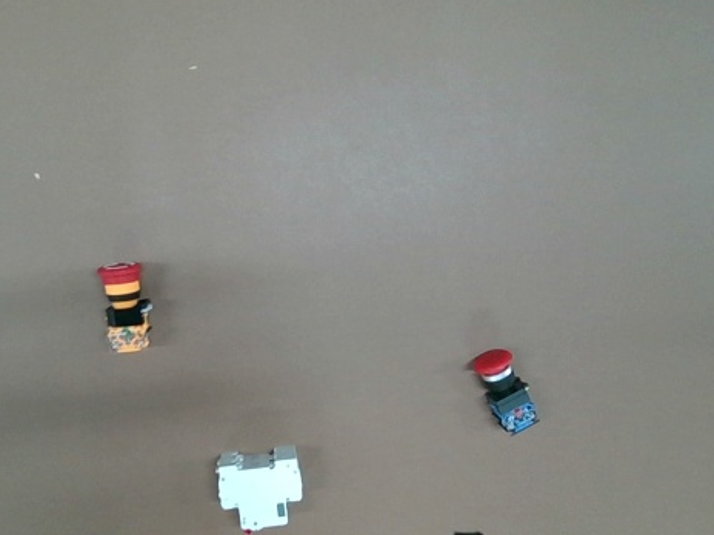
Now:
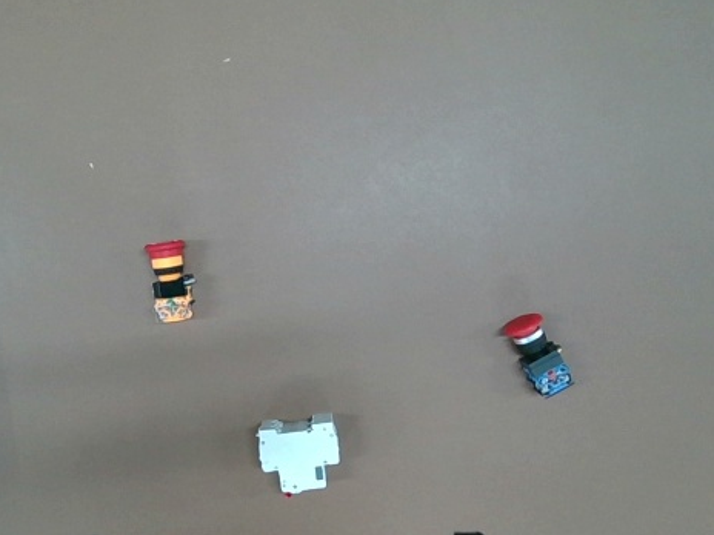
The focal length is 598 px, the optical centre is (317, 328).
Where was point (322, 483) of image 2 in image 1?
[284, 520]
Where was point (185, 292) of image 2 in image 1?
[142, 321]
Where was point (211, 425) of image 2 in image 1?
[167, 458]
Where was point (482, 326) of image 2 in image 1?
[450, 360]
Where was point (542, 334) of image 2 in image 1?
[510, 372]
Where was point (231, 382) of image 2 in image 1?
[189, 413]
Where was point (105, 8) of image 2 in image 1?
out of view
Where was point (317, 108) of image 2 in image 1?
[290, 126]
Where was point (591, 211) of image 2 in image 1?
[566, 247]
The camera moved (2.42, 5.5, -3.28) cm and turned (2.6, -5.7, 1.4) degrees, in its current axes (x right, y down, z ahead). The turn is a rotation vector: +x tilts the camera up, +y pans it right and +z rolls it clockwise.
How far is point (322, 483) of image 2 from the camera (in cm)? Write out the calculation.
Match in image 1: (284, 520)
Lens distortion: small
With the camera's turn undone = (284, 520) rotated by (-2.6, 5.7, -1.4) degrees = (349, 550)
Disparity in y = 550 - 483 = 67 px
Pixels from centre = 550 - 328 = 222 px
Depth = (focal length * move down - pixels from centre * move ahead) / disparity = (598 * 5.5 - 222 * (-3.28)) / 67 = (3289 - (-728.16)) / 67 = 4017.16 / 67 = 60.0 cm
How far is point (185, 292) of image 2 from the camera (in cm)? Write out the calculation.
Match in image 1: (142, 321)
Lens distortion: small
With the camera's turn undone = (142, 321) rotated by (-2.6, 5.7, -1.4) degrees = (205, 351)
Disparity in y = 351 - 292 = 59 px
Pixels from centre = 351 - 328 = 23 px
Depth = (focal length * move down - pixels from centre * move ahead) / disparity = (598 * 5.5 - 23 * (-3.28)) / 59 = (3289 - (-75.44)) / 59 = 3364.44 / 59 = 57.0 cm
